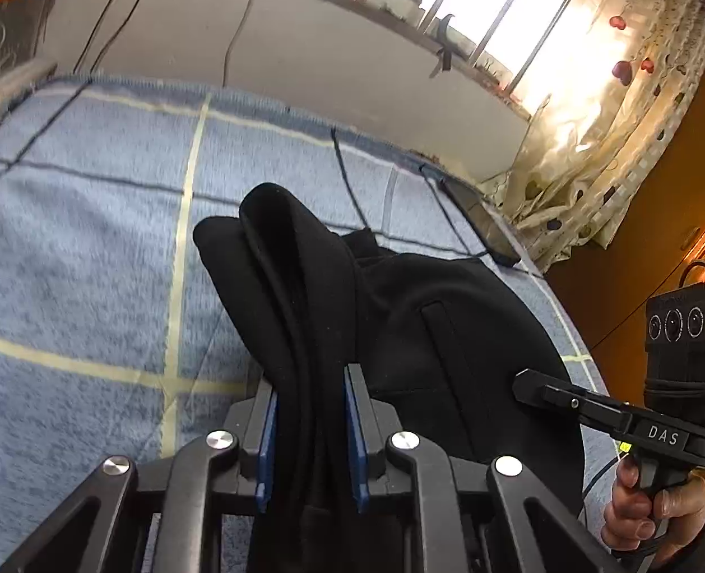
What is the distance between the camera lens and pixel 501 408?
16.5cm

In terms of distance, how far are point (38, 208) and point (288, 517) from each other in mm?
232

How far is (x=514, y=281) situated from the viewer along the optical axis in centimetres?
43.6

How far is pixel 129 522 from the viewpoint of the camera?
0.157 feet

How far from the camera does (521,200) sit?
2.561 feet

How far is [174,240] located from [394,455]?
19.3cm

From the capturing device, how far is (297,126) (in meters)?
0.389

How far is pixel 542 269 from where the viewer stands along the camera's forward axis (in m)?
0.976

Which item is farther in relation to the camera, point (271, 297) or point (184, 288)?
point (184, 288)

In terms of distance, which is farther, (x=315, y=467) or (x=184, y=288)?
(x=184, y=288)

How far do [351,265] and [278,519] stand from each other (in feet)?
0.352

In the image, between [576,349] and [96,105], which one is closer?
[96,105]

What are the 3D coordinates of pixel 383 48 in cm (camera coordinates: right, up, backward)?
(7.2, 44.0, -53.2)

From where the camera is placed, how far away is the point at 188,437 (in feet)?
0.441

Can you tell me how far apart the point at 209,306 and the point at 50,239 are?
114mm

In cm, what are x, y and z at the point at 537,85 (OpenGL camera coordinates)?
(47.7, 48.9, -66.2)

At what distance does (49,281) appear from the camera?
0.446 feet
